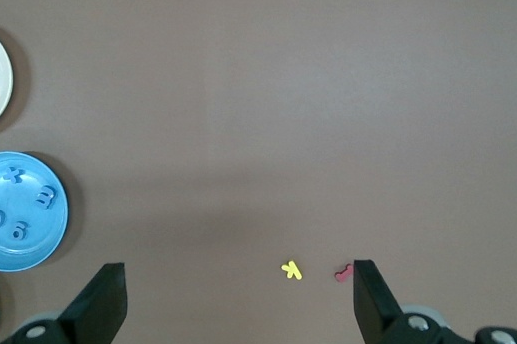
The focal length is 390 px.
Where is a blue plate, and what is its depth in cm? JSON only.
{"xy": [8, 206], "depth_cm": 64.9}
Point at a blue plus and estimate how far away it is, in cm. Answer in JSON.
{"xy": [13, 175], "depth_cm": 64.8}
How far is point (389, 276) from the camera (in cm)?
63.1
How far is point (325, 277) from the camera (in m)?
0.635
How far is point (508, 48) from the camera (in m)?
0.619
